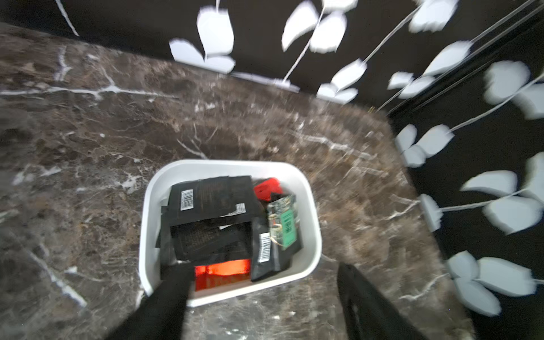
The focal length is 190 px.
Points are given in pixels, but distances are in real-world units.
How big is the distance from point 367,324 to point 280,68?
1.564ft

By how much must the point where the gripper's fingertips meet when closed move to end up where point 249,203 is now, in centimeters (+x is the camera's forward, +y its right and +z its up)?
(18.7, -2.6, -0.2)

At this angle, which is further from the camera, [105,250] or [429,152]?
[429,152]

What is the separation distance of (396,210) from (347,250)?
8.36 inches

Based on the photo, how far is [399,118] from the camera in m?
0.69

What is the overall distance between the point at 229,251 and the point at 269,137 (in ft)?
0.80

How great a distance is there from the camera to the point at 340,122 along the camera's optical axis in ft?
1.80

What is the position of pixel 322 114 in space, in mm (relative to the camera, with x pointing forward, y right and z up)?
(533, 155, 134)

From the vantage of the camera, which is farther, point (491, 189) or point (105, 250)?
point (491, 189)

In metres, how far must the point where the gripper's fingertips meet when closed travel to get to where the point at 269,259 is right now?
0.18

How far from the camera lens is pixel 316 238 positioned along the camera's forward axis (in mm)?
302

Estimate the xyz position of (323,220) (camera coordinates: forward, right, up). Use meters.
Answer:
(0.400, 0.117, -0.108)

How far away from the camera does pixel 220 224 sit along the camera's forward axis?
0.26m

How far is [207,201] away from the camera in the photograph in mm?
271

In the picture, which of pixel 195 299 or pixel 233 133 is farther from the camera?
pixel 233 133

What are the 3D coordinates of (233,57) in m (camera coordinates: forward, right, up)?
(0.423, -0.076, 0.224)

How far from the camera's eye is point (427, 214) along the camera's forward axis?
0.60 m

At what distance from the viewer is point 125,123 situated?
30.9 cm

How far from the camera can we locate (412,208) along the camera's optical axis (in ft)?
1.77

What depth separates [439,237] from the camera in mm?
578

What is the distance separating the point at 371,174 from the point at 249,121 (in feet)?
1.18

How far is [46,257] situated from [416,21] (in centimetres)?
71.8

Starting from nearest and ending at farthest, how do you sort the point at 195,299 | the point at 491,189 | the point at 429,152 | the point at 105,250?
1. the point at 195,299
2. the point at 105,250
3. the point at 491,189
4. the point at 429,152

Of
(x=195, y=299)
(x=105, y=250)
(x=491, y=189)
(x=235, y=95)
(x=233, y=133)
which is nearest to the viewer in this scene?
(x=195, y=299)

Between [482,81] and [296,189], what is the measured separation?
610 mm

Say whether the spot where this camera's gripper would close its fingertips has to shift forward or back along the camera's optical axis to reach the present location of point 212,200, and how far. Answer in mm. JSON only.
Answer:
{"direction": "forward", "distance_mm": 176}

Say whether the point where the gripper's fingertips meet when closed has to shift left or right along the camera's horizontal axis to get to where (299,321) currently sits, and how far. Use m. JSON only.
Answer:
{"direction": "right", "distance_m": 0.051}
